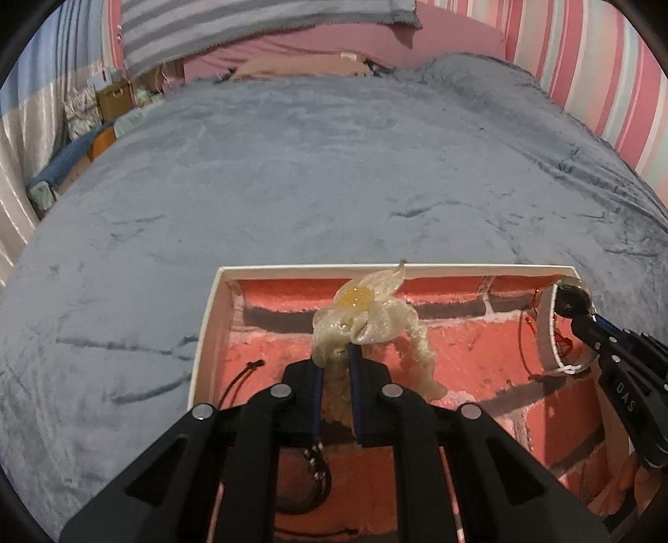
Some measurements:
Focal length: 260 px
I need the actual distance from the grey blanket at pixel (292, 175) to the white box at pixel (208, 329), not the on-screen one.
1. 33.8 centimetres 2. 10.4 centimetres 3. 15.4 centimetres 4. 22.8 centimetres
4.

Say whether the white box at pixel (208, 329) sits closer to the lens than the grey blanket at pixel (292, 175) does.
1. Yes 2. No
1.

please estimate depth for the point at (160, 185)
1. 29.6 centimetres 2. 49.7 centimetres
1.

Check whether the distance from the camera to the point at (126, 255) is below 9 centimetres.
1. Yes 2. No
2.

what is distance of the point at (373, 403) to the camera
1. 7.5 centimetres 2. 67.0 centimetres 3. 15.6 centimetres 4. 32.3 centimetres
1.

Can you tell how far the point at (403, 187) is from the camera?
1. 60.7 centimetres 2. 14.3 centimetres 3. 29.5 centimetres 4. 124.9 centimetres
3.

